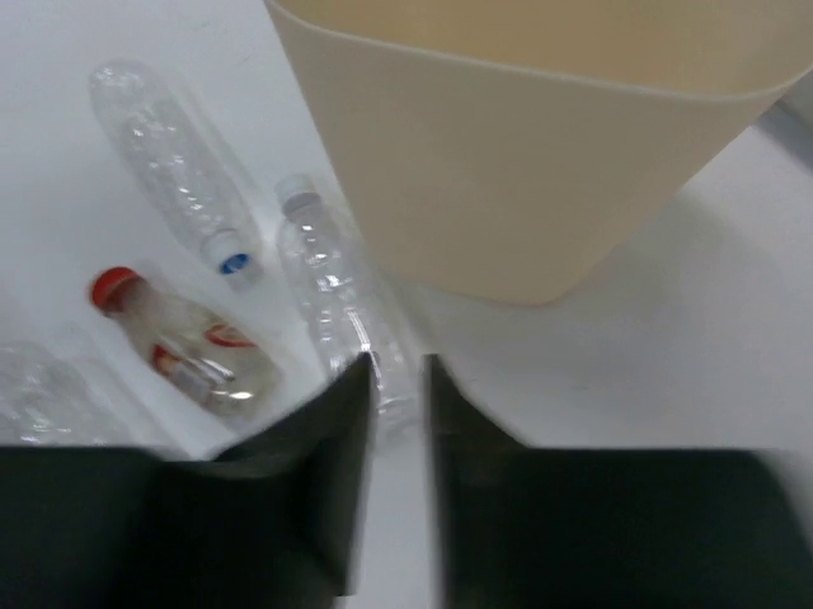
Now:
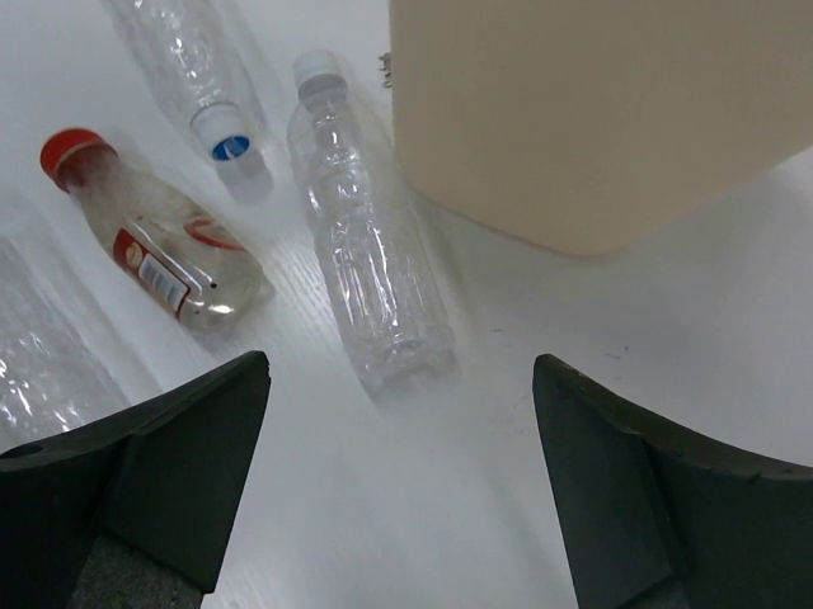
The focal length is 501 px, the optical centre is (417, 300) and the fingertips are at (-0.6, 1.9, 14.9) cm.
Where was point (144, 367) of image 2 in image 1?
[184, 452]
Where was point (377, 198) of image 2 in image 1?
[355, 287]
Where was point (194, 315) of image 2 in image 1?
[220, 404]
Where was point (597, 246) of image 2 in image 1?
[544, 298]
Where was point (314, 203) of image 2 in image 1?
[304, 299]
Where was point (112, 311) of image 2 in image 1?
[155, 410]
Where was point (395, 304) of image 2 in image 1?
[379, 371]
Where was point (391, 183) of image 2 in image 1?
[367, 272]
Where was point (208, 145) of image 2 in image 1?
[217, 264]
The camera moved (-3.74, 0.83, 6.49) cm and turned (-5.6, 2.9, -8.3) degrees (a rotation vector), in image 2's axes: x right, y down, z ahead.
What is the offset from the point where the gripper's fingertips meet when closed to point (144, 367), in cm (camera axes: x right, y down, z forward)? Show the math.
Same point in image 1: (184, 452)
Lens distortion: small
With the camera's turn undone = (184, 452) rotated by (5.6, -2.9, 8.3) degrees = (142, 366)
Parallax in x = 142 - 144 = -2 px, too small to triangulate
Depth ≈ 30.8 cm
Right of the camera ≈ -17.0 cm
Down from the camera ≈ 4.1 cm
From the fingertips = (right, down, depth) - fingertips = (-17.0, 4.1, 30.8) - (-0.6, 1.9, 14.9) = (-16.4, 2.2, 15.9) cm
Between the fingers? no
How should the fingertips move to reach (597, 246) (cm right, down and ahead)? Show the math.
Same point in image 1: (544, 298)
Lens distortion: small
With the camera's turn undone = (544, 298) rotated by (5.6, -2.9, 8.3) degrees = (520, 266)
Parallax in x = 520 - 597 = -77 px
Pixels from centre = 520 - 417 = 103 px
Depth = (focal length · move right - pixels from centre · move ahead) / parallax = (501 · (-3.74) - 103 · 6.49) / (-77) = (-1873.74 - 668.47) / (-77) = -2542.21 / (-77) = 33.0 cm
Right of the camera = (x - centre x) · depth / focal length = (597 - 417) · 33.0 / 501 = 11.9 cm
Down from the camera = (y - centre y) · depth / focal length = (246 - 300) · 33.0 / 501 = -3.6 cm
From the fingertips = (right, down, depth) - fingertips = (11.9, -3.6, 33.0) - (-0.6, 1.9, 14.9) = (12.5, -5.5, 18.1) cm
Between the fingers? no
